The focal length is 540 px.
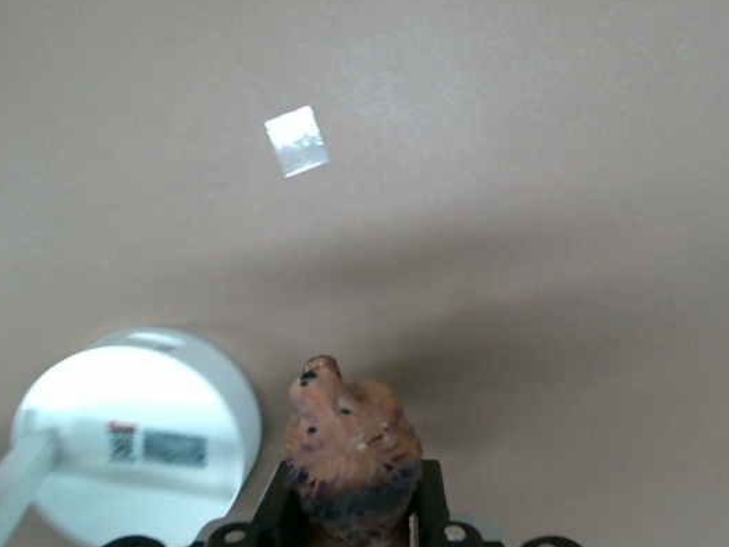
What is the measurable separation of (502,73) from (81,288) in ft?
0.822

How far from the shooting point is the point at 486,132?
27.4cm

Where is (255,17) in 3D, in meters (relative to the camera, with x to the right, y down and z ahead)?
(-0.053, -0.126, 0.270)

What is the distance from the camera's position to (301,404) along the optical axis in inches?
5.32

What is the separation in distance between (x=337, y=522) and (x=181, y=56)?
24.1cm

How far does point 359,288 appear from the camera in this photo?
0.293 meters

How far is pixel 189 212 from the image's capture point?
0.950 feet

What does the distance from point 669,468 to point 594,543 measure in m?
0.064

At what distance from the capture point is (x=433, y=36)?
0.877ft

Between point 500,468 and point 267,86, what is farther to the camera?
point 500,468

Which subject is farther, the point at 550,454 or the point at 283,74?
the point at 550,454

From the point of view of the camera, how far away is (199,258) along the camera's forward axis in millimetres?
294

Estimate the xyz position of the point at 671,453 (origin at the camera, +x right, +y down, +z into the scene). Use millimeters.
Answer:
(179, 105, 301)

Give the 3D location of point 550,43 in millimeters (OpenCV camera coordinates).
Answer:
(92, -114, 265)

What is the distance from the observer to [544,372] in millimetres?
296

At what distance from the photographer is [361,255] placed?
289mm

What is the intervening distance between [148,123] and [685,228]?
0.286 m

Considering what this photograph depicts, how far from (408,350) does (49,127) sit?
0.220m

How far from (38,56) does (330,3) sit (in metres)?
0.149

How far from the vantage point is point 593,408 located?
298 millimetres
